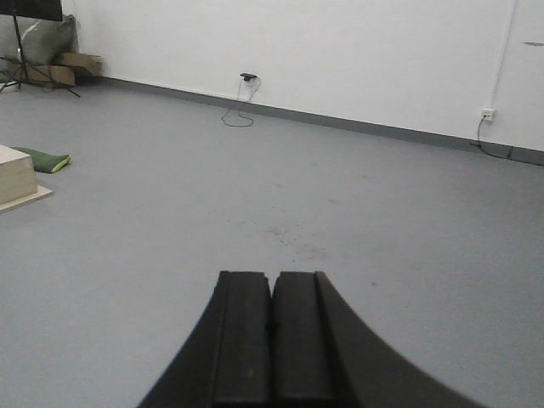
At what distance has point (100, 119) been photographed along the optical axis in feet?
11.93

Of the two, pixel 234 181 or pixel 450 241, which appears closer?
pixel 450 241

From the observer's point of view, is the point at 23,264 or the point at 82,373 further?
the point at 23,264

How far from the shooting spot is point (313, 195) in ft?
7.77

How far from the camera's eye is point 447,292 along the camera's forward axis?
1606 mm

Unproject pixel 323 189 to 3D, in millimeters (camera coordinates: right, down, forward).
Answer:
(298, 6, 2448)

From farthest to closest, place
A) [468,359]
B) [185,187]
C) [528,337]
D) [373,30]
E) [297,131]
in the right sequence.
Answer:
1. [297,131]
2. [373,30]
3. [185,187]
4. [528,337]
5. [468,359]

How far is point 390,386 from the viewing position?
0.09 m

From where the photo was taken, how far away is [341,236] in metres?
1.97

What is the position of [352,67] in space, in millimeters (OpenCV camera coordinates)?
(648, -984, 3431)

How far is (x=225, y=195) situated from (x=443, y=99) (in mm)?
1885

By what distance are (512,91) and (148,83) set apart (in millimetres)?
3467

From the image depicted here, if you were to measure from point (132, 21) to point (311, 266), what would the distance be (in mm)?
3777

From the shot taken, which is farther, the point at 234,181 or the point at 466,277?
the point at 234,181

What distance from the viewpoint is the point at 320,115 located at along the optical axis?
12.169ft

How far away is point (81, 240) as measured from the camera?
185.7 centimetres

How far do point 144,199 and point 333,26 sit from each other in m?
2.13

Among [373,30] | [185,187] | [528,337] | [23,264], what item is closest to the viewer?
[528,337]

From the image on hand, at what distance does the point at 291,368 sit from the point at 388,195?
239.2 cm

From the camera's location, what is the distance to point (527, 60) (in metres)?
2.83

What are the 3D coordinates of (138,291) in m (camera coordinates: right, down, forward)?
(-0.489, 0.377, 1.545)

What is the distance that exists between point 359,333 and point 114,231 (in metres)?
1.97

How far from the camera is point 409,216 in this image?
218.1 centimetres
